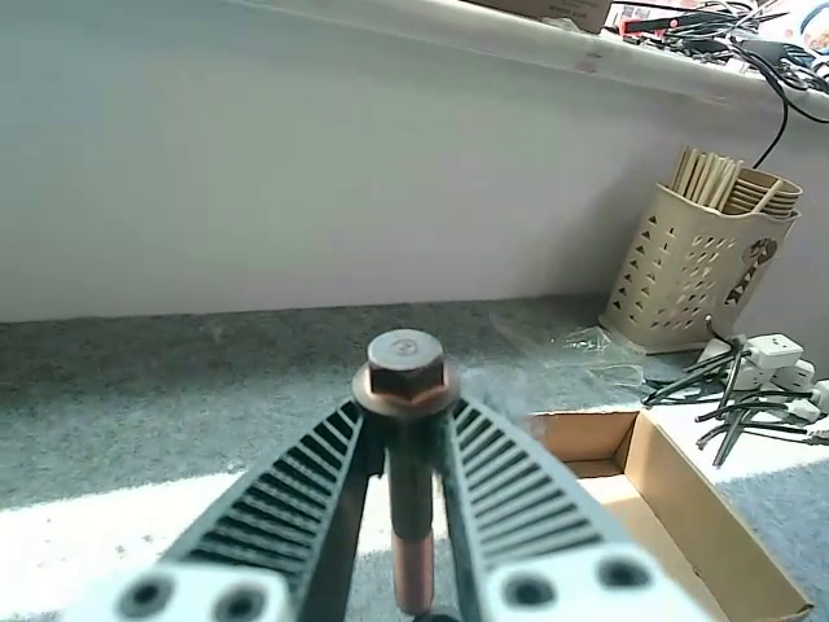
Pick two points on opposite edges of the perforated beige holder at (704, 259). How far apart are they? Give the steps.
Real size ~ 15.4 cm
Opposite edges: (658, 351), (722, 213)
Size in the image = sqrt((722 - 658)**2 + (351 - 213)**2) = 152 px
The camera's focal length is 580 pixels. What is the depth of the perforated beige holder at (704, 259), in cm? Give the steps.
Depth = focal length * real size / size in the image = 580 * 15.4 / 152 = 58.8 cm
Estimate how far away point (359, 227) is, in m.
0.509
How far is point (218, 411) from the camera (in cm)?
39.6
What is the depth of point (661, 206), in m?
0.571
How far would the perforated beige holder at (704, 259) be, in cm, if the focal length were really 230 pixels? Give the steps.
Depth = focal length * real size / size in the image = 230 * 15.4 / 152 = 23.3 cm
